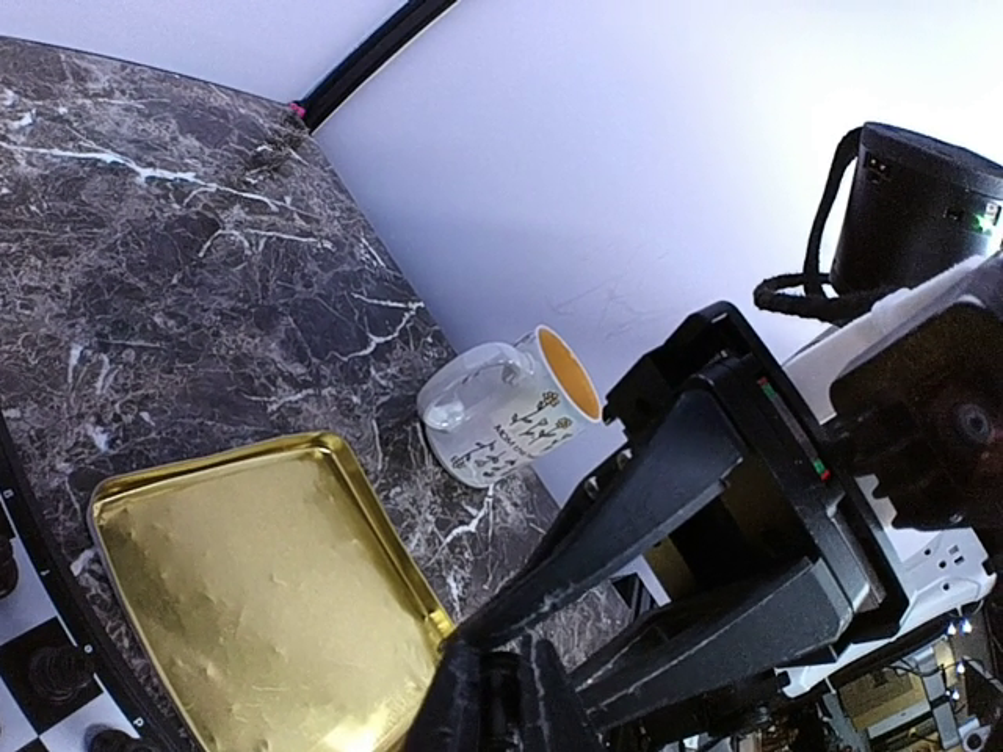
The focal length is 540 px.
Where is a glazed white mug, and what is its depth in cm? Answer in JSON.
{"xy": [503, 403], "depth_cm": 38.6}
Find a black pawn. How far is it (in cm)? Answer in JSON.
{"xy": [60, 672], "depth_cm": 12.0}
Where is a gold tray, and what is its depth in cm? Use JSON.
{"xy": [287, 618], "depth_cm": 23.2}
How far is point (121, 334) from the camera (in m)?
0.237
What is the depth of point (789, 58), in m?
0.451
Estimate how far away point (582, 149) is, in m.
0.550
